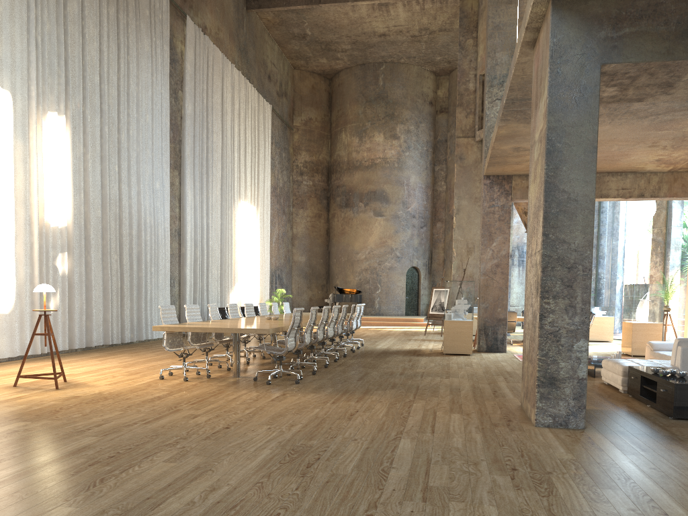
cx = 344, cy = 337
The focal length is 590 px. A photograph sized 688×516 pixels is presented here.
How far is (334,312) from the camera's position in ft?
35.1

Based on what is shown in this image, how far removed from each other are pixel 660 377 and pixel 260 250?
17.9 metres

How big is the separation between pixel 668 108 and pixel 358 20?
17017 mm

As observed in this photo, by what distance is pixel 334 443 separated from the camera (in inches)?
187

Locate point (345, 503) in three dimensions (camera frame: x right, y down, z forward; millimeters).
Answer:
(10, 950, 3383)

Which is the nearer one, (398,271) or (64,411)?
(64,411)

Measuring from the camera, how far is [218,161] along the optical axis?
60.0 feet

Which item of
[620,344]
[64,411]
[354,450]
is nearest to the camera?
[354,450]

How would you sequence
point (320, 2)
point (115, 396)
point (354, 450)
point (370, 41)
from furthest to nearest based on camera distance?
point (370, 41), point (320, 2), point (115, 396), point (354, 450)

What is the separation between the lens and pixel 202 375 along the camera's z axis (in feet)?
28.2

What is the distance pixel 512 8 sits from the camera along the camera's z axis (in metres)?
12.5

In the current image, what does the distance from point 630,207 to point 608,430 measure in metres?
39.7

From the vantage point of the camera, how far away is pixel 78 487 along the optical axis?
3.59 meters

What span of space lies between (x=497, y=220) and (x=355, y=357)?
4444 millimetres

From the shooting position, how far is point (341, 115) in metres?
27.3

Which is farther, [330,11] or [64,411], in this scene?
[330,11]

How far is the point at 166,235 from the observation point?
592 inches

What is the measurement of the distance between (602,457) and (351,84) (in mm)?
25574

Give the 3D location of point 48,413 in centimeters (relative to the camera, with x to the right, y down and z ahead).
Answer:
(-289, 74, 577)

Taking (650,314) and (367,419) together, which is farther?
(650,314)

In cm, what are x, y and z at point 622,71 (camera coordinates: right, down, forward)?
(253, -242, 536)

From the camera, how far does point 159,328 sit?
7.73 metres

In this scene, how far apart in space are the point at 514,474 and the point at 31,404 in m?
4.99
